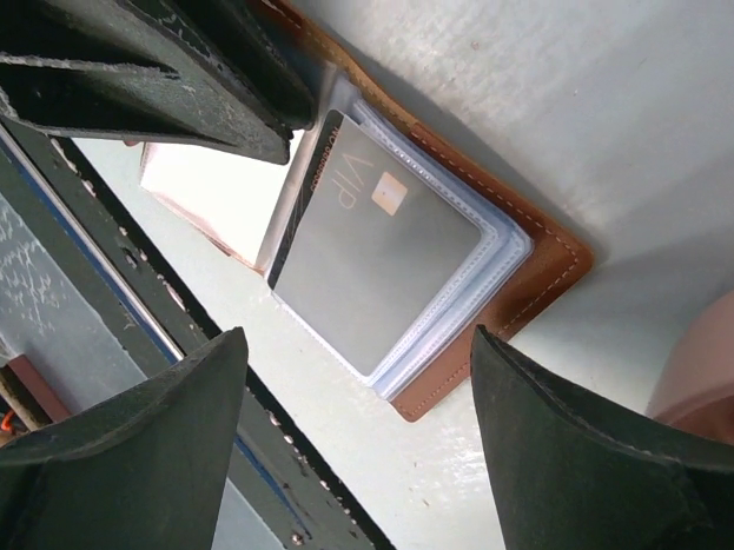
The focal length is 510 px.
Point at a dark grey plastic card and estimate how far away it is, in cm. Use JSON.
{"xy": [381, 240], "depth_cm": 15.3}
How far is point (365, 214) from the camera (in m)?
0.152
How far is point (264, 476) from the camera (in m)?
0.328
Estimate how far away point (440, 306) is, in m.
0.152
